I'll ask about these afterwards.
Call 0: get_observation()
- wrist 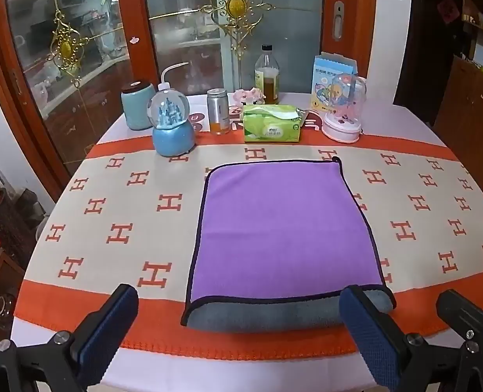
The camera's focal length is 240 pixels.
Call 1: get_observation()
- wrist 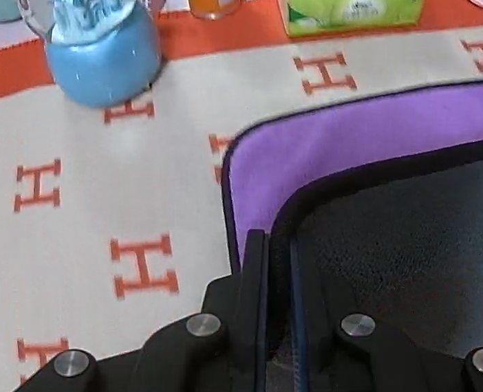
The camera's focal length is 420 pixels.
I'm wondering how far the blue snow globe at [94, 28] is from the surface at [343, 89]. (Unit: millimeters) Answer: 213
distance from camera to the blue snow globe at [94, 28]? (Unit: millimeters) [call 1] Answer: 297
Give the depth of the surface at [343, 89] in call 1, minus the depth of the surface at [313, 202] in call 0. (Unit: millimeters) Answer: -77
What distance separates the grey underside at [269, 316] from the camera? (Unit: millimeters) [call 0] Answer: 278
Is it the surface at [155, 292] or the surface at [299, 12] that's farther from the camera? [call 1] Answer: surface at [299, 12]
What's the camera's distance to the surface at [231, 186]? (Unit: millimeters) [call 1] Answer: 312
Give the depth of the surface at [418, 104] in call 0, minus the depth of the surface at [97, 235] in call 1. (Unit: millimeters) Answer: 2070
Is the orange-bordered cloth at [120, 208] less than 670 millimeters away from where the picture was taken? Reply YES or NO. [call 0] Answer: YES
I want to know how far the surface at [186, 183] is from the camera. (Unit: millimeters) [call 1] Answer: 323
